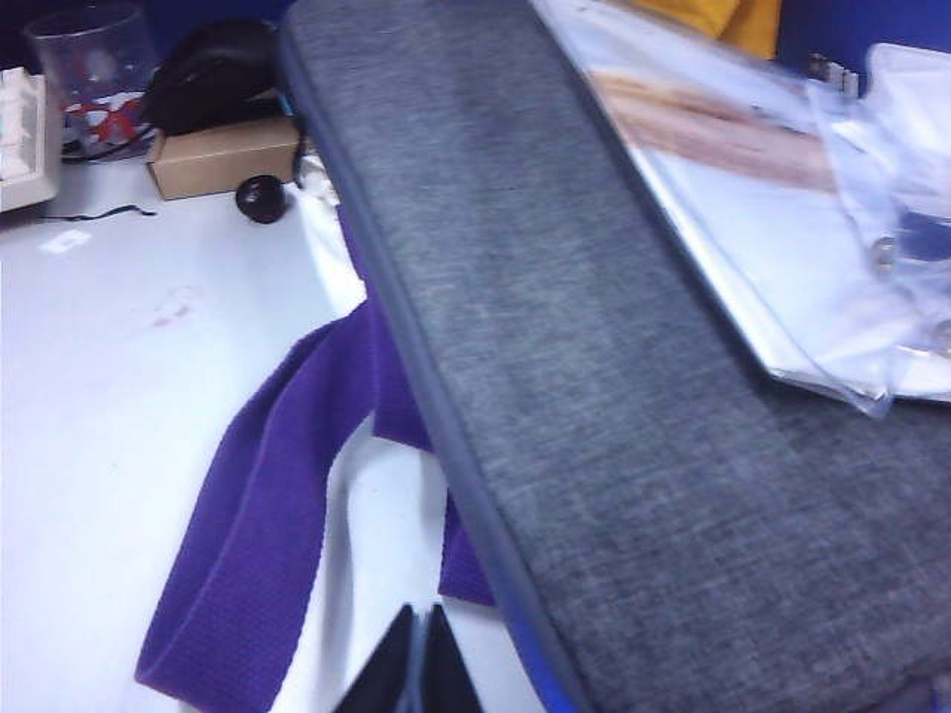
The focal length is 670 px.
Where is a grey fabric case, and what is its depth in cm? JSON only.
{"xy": [595, 373], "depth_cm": 18.2}
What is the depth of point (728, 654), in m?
0.126
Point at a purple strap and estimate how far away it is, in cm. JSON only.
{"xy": [260, 520], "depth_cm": 19.7}
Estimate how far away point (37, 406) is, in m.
0.309
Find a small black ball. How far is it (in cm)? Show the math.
Location: (263, 198)
Endpoints: (261, 176), (261, 223)
Span in the image = 223 - 176 = 47 px
Actual span: about 2.9 cm
Depth = focal length * actual span / span in the image = 670 * 2.9 / 47 = 41.3 cm
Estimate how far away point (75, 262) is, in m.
0.406
